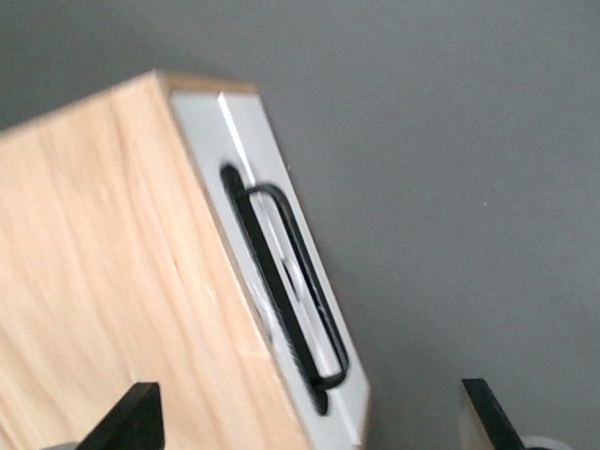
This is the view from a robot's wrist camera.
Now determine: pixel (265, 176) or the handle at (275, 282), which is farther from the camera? pixel (265, 176)
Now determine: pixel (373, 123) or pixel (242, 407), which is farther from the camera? pixel (373, 123)
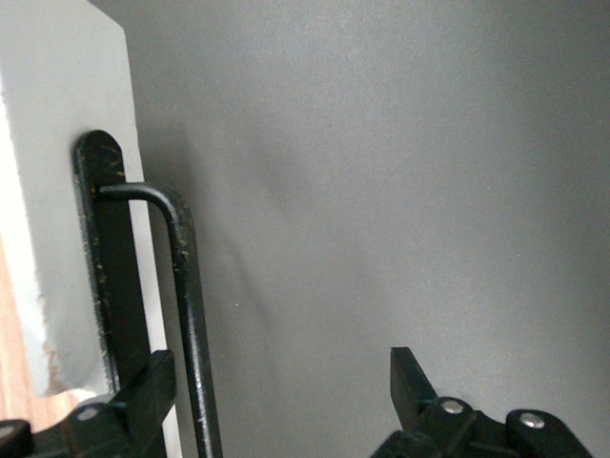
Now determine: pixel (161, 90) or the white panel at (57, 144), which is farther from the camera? pixel (161, 90)
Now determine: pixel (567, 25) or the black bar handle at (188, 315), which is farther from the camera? pixel (567, 25)
